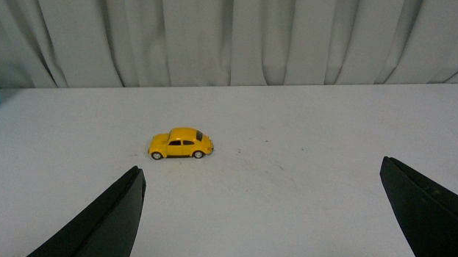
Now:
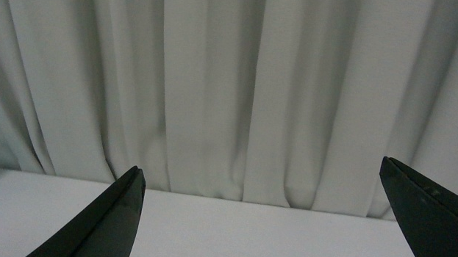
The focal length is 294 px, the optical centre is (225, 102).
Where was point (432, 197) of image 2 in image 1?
on the gripper
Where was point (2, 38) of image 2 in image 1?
out of view
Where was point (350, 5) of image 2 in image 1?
out of view
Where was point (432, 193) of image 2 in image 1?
on the gripper
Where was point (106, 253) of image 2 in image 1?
on the gripper
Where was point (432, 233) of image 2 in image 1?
on the gripper
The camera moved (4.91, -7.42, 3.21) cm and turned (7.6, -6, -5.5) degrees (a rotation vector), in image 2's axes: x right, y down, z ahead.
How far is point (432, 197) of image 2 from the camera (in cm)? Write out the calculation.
Match in image 1: it moves with the camera, so can't triangulate
Depth by eye ≈ 7.6 cm
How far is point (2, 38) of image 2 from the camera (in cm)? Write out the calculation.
Match in image 1: out of view, so can't triangulate
Depth by eye ≈ 47.6 cm
